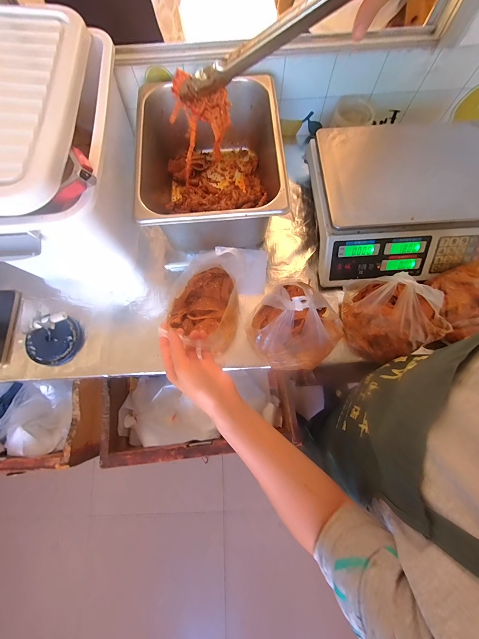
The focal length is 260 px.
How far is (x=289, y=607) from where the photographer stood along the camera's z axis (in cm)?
117.5

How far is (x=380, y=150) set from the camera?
0.49 m

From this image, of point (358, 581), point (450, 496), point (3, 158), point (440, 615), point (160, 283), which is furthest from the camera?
point (160, 283)

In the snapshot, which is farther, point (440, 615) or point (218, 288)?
point (218, 288)

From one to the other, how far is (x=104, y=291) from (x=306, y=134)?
617 millimetres

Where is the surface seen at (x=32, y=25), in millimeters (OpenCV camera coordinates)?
(-324, -461, 404)

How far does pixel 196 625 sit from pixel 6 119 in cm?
168.6

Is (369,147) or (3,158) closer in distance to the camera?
(3,158)

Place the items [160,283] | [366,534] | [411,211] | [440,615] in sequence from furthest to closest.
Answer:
[160,283] > [411,211] > [366,534] > [440,615]

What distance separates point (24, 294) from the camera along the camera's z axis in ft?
1.77

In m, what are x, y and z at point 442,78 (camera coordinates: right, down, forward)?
(0.432, -0.512, 0.548)

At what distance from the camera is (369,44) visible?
0.50m

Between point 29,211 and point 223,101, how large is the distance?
0.970 feet

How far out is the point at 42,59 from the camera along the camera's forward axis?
15.19 inches

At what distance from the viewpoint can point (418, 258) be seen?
49.8 centimetres

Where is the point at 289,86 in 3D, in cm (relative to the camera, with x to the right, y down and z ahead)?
(10.7, -49.9, 55.2)

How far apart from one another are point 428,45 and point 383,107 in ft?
0.36

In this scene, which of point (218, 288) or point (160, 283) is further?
point (160, 283)

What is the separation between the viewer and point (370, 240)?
0.47m

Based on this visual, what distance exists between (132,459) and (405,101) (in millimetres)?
961

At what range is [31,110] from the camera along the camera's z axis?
1.153ft

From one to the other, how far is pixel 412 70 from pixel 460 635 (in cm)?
81.5

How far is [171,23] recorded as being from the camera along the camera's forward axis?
640mm
